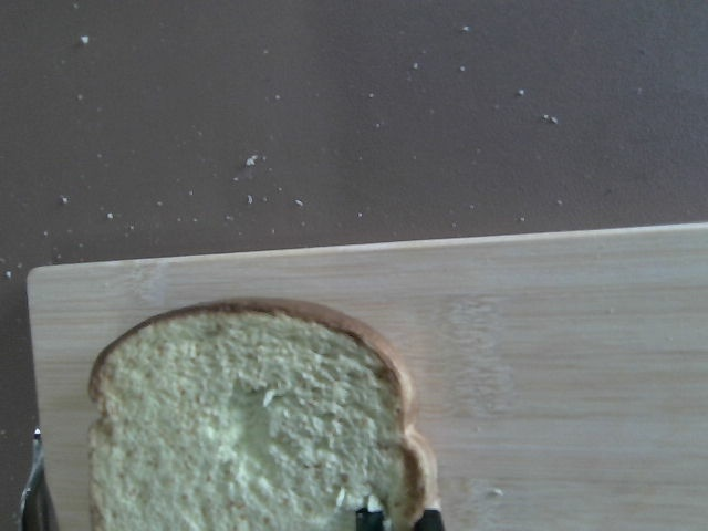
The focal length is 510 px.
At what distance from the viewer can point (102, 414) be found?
165mm

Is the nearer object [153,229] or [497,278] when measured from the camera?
[497,278]

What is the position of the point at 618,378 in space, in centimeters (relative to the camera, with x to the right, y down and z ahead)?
(7.7, 3.4, 15.0)

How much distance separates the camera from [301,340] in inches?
5.95

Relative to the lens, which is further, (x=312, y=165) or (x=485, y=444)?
(x=312, y=165)

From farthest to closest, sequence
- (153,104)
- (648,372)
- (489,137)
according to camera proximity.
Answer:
(153,104), (489,137), (648,372)

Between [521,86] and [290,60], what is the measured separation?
0.080 meters

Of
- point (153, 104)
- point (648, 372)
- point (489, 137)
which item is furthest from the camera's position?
point (153, 104)

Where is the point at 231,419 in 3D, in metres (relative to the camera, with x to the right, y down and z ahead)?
(-0.038, 0.048, 0.157)

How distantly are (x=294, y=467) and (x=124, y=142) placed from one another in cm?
13.7

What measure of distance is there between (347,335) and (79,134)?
0.140 metres

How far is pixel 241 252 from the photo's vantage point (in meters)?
0.176

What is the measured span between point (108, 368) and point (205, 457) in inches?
1.66

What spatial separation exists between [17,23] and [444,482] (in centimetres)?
23.9

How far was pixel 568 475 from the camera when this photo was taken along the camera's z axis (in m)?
0.155

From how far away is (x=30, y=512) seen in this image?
8.14 inches

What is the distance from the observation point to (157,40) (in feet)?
0.633

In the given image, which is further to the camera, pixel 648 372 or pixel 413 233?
pixel 413 233

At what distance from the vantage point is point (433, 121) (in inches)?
6.81

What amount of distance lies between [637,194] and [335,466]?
0.125 metres

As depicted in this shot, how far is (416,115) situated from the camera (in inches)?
6.85

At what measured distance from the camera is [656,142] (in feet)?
0.521

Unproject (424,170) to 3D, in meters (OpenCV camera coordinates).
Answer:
(0.023, -0.032, 0.174)
